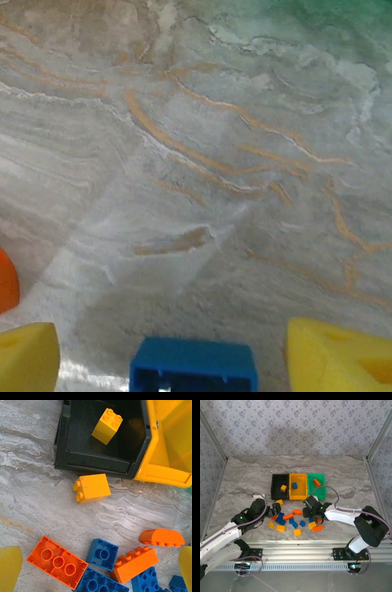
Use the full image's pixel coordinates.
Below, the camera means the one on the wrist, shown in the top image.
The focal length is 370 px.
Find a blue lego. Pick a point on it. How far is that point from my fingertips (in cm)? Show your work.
Where the fingertips would meet: at (171, 338), depth: about 9.3 cm
Blue lego: at (193, 383), depth: about 9.5 cm
Forward = object depth - fingertip depth = 9.5 - 9.3 = 0.2 cm
Right of the fingertips: about 0.6 cm
Down from the fingertips: about 1.2 cm
Distance = sqrt(forward^2 + right^2 + down^2) = sqrt(0.2^2 + 0.6^2 + 1.2^2) = 1.4 cm
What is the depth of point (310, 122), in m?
0.110
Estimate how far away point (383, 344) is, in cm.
7.4
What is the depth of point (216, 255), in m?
0.113
